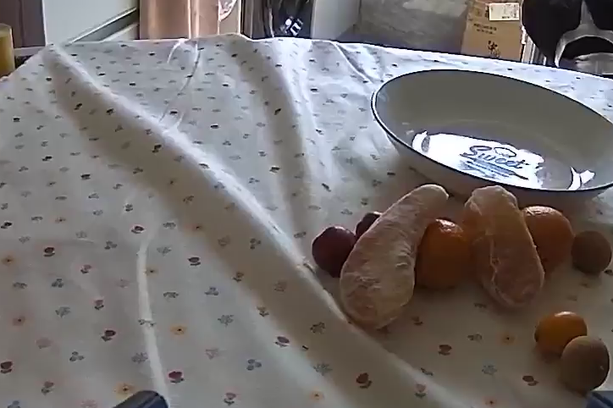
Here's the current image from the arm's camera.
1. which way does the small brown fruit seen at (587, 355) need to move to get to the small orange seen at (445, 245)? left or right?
Left
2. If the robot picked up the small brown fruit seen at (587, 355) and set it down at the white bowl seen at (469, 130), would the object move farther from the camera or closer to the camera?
Farther
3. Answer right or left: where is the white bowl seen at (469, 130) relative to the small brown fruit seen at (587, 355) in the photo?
Left
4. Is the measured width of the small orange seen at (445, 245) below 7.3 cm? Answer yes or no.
Yes
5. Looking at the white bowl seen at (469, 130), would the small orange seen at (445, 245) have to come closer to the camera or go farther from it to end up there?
Farther
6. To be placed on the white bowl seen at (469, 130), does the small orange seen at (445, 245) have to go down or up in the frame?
Up
